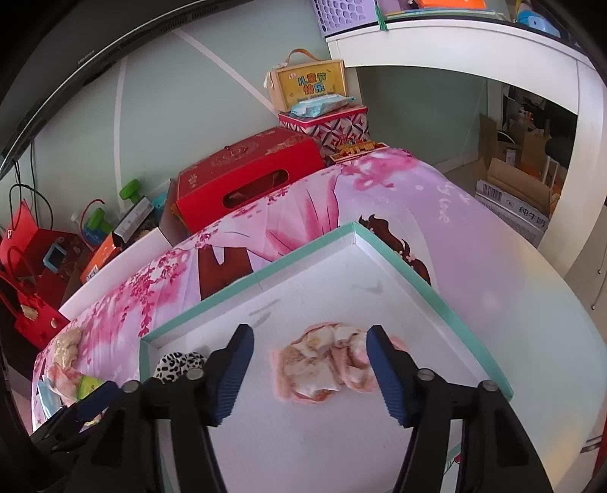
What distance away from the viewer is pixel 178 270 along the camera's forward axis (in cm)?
32.6

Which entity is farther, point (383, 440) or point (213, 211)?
point (213, 211)

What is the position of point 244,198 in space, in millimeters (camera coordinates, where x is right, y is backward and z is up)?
(-133, -461, 145)

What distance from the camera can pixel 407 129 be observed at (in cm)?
82.7

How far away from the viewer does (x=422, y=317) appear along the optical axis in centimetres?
18.7

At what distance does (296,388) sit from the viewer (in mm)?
158

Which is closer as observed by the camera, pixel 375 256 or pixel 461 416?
pixel 461 416

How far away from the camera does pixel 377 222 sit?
0.923 ft

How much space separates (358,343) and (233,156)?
1.690 feet

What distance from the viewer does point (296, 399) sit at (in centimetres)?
15.6

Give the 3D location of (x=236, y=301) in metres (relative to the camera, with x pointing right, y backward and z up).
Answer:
(-0.078, -0.246, -0.037)

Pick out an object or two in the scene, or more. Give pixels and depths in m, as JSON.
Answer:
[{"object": "pink patterned scrunchie", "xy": [328, 366], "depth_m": 0.159}, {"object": "leopard scrunchie", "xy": [178, 364], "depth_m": 0.167}]

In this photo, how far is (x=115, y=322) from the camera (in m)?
0.289

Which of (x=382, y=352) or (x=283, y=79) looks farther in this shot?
(x=283, y=79)

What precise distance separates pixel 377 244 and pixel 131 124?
0.704 meters

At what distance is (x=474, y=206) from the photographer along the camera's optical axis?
262mm

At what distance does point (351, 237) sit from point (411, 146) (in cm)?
92.4

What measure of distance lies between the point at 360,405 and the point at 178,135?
28.76 inches
